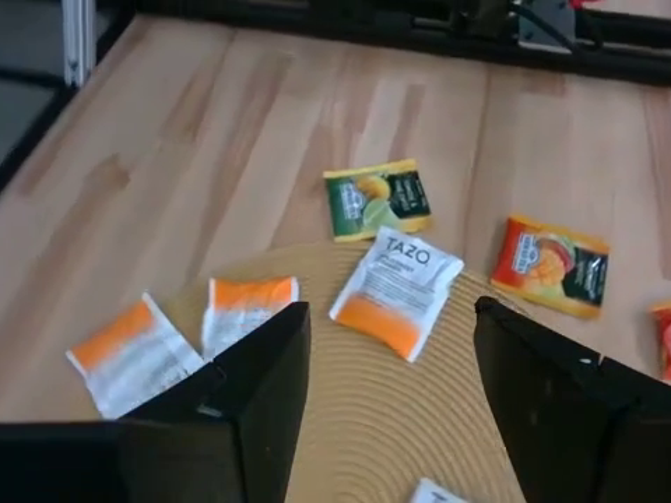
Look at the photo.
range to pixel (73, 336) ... 32 centimeters
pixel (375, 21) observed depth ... 43 centimeters
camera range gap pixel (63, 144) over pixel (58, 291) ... 7 centimeters
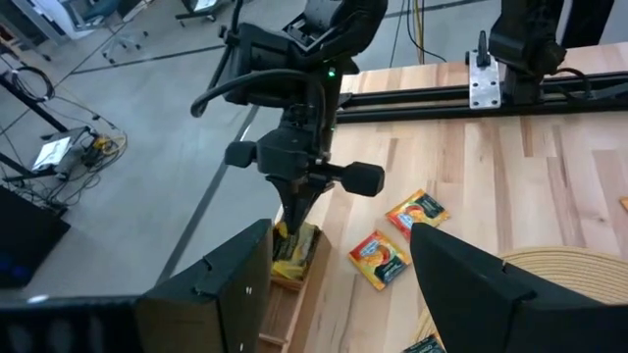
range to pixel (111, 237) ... 199 centimeters
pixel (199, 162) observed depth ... 219 centimeters
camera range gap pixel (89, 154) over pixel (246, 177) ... 75 centimeters
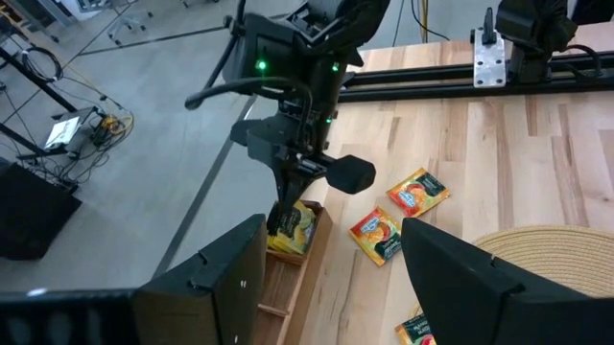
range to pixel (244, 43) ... 30 centimeters
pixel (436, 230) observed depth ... 9 centimeters
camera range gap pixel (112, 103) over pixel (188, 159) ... 79 centimeters
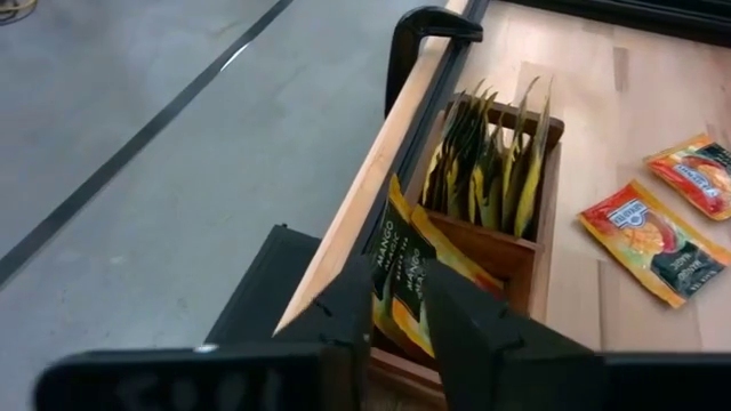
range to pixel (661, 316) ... 21 centimeters
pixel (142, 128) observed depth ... 146 centimeters
